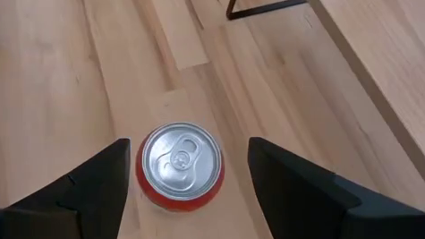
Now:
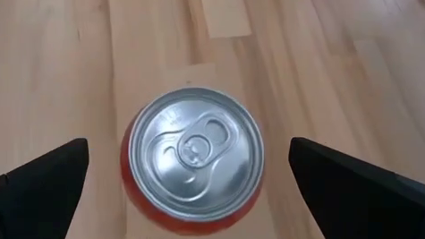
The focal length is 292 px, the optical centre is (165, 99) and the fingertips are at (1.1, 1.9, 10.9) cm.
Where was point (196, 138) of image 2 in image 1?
[180, 153]
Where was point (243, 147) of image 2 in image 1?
[208, 151]
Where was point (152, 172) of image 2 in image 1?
[160, 178]
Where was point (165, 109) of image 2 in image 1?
[159, 138]
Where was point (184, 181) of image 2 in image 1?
[180, 179]
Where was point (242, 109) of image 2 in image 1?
[204, 130]
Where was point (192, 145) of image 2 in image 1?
[179, 157]
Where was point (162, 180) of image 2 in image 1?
[167, 182]
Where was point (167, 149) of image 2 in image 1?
[165, 164]
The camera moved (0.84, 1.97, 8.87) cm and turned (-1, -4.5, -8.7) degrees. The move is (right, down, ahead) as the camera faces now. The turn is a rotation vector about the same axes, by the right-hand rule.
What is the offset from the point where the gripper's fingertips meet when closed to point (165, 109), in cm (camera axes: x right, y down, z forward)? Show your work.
In image 1: (159, 138)
Lens distortion: small
Corrected for the turn = (159, 138) rotated by (1, 4.5, 8.7) degrees = (176, 133)
Parallax in y = 133 - 109 = 24 px
Pixels from centre = 133 - 99 = 34 px
Depth = (focal length · move down - pixels from centre · move ahead) / parallax = (292 · 1.97 - 34 · 8.87) / 24 = (575.24 - 301.58) / 24 = 273.66 / 24 = 11.4 cm
Right of the camera = (x - centre x) · depth / focal length = (165 - 165) · 11.4 / 292 = 0.0 cm
Down from the camera = (y - centre y) · depth / focal length = (109 - 99) · 11.4 / 292 = 0.4 cm
Offset = (right, down, depth) - fingertips = (0.0, 0.4, 11.4) - (1.1, 1.9, 10.9) = (-1.1, -1.5, 0.5) cm
Between the fingers? maybe
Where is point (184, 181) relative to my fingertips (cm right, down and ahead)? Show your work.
In image 1: (180, 179)
Lens distortion: small
Corrected for the turn = (180, 179) rotated by (1, 4.5, 8.7) degrees = (191, 177)
Parallax in x = 191 - 184 = 7 px, too small to triangulate
Depth by eye ≈ 11.0 cm
Right of the camera = (x - centre x) · depth / focal length = (184 - 165) · 11.0 / 292 = 0.7 cm
Down from the camera = (y - centre y) · depth / focal length = (181 - 99) · 11.0 / 292 = 3.1 cm
Offset = (right, down, depth) - fingertips = (0.7, 3.1, 11.0) - (1.1, 1.9, 10.9) = (-0.4, 1.2, 0.1) cm
Between the fingers? maybe
